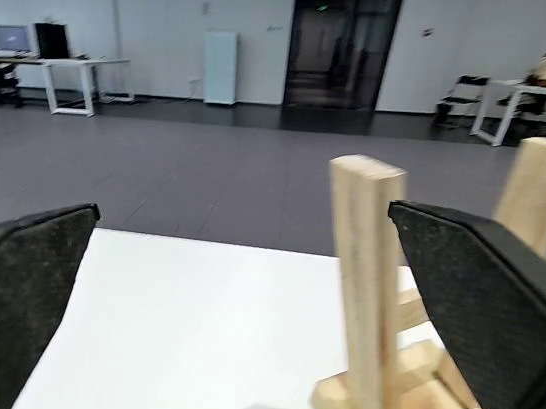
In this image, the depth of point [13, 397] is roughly 7.0cm.
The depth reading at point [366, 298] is 18.0cm.
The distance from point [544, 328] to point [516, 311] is 0.5cm.
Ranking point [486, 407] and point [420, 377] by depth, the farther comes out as point [420, 377].
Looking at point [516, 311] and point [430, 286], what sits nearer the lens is point [516, 311].
